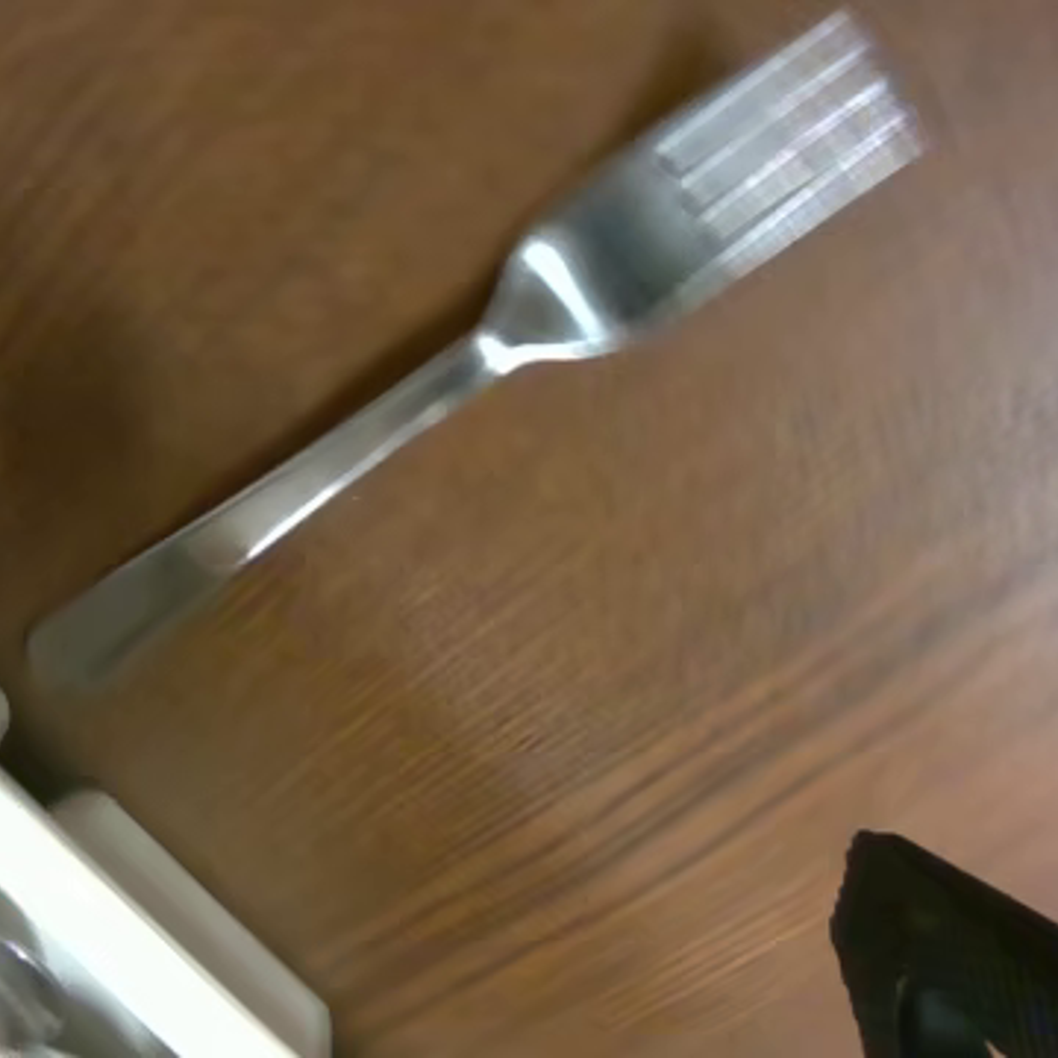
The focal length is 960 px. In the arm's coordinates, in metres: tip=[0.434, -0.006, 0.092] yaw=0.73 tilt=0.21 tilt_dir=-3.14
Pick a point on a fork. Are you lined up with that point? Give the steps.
Fork: pixel (794, 136)
Going straight down, the gripper lands at: (471, 561)
Gap right in the picture: about 0.052 m
Gap up in the picture: about 0.077 m
Picture right, in the arm's axes = (cos(yaw), sin(yaw)) = (cos(0.73), sin(0.73)) = (0.745, 0.667)
Picture up, in the arm's axes = (-sin(yaw), cos(yaw)) = (-0.667, 0.745)
Move = gap right * picture right + gap up * picture up = 0.052 * (0.745, 0.667) + 0.077 * (-0.667, 0.745) = (-0.013, 0.092) m
Goal = tip + move = (0.434, -0.006) + (-0.013, 0.092) = (0.421, 0.086) m
Length of the move = sqrt((-0.013)^2 + 0.092^2) = 0.093 m
Lined up (within 0.02 m)? 0.093 >= 0.02, so no
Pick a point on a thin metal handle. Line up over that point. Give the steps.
Thin metal handle: pixel (148, 592)
Going straight down, the gripper lands at: (471, 561)
Gap right in the picture: about -0.067 m
Gap up in the picture: about -0.011 m
Picture right, in the arm's axes = (cos(yaw), sin(yaw)) = (cos(0.73), sin(0.73)) = (0.745, 0.667)
Picture up, in the arm's axes = (-sin(yaw), cos(yaw)) = (-0.667, 0.745)
Move = gap right * picture right + gap up * picture up = -0.067 * (0.745, 0.667) + (-0.011) * (-0.667, 0.745) = (-0.043, -0.053) m
Goal = tip + move = (0.434, -0.006) + (-0.043, -0.053) = (0.391, -0.059) m
Length of the move = sqrt((-0.043)^2 + (-0.053)^2) = 0.068 m
Lined up before moving (within 0.02 m)? 0.068 >= 0.02, so no
